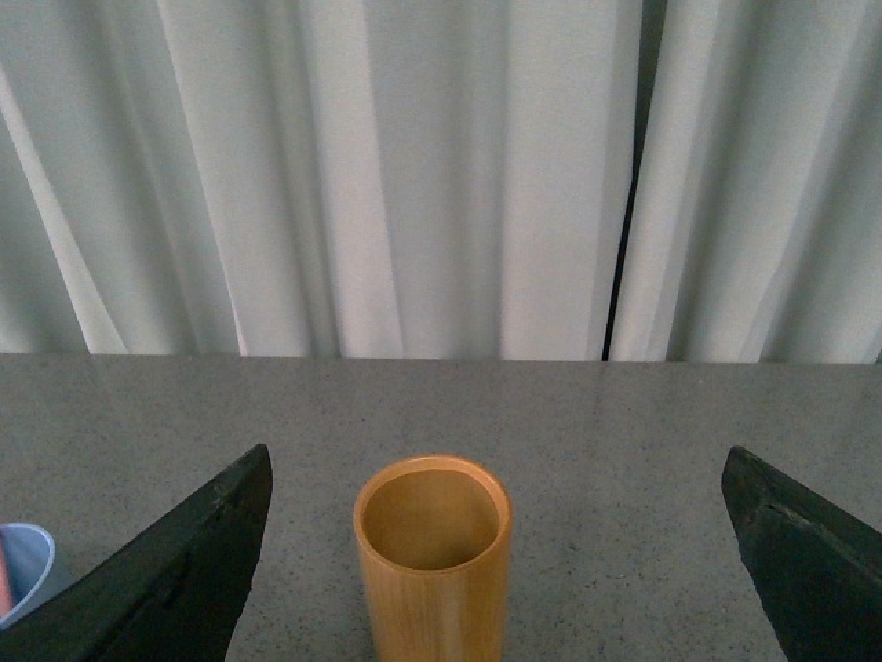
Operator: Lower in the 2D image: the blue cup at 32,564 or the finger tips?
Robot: In the 2D image, the blue cup at 32,564 appears lower than the finger tips.
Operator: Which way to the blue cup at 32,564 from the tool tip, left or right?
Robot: Confirmed: left.
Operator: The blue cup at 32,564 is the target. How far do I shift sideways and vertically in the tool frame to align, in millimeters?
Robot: Shift 253 mm to the left and 210 mm down.
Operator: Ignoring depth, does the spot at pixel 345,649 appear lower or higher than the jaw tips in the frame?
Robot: In the frame, the spot at pixel 345,649 appears lower than the jaw tips.
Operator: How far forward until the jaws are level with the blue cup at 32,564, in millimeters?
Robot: I'd say 137 mm.
